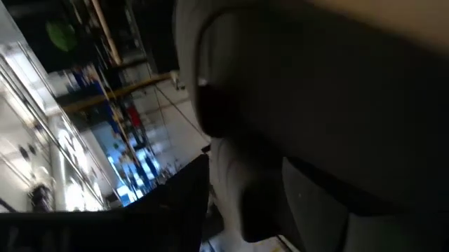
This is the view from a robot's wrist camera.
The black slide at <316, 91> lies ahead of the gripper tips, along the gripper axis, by 1.1 centimetres.
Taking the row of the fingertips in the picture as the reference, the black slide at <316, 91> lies above it.
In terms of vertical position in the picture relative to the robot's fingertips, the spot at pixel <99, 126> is further up.
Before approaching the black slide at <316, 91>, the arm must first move 3.3 centimetres to the right and 3.5 centimetres up.
